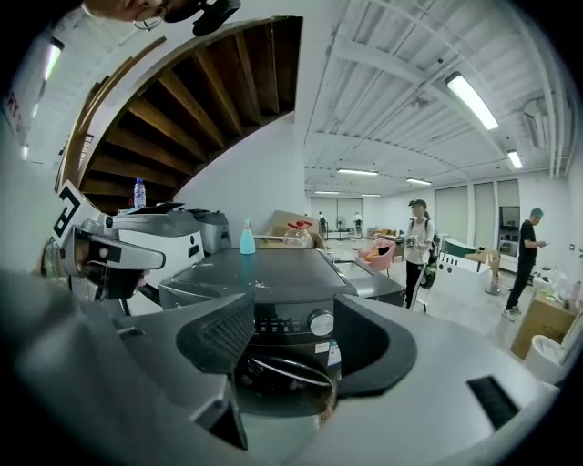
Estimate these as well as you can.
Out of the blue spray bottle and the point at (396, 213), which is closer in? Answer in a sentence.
The blue spray bottle is the nearer one.

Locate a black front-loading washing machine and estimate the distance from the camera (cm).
(266, 270), 48 centimetres

